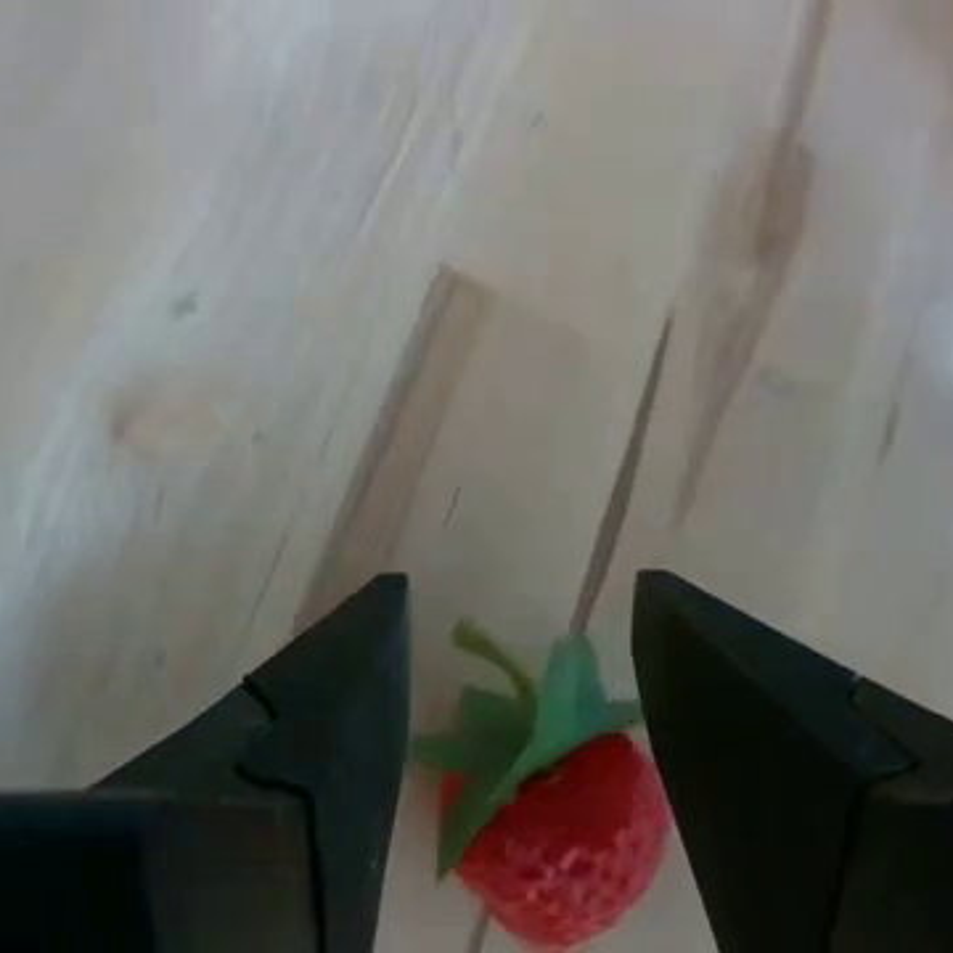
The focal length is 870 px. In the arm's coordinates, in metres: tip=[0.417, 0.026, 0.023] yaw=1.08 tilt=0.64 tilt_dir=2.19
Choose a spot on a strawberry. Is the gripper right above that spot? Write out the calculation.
Strawberry: at (562, 819)
Where the gripper would land: (460, 625)
Offset right in the image ≈ 0.007 m
Offset up in the image ≈ -0.026 m
Image right, in the arm's axes = (cos(yaw), sin(yaw)) = (cos(1.08), sin(1.08)) = (0.471, 0.882)
Image up, in the arm's axes = (-sin(yaw), cos(yaw)) = (-0.882, 0.471)
Move = offset right · image right + offset up · image up = 0.007 · (0.471, 0.882) + (-0.026) · (-0.882, 0.471) = (0.026, -0.006) m
Goal = tip + move = (0.417, 0.026) + (0.026, -0.006) = (0.443, 0.020) m
Length of the move = √(0.026² + (-0.006)²) = 0.027 m
Lined up (within 0.02 m)? 0.027 ≥ 0.02, so no
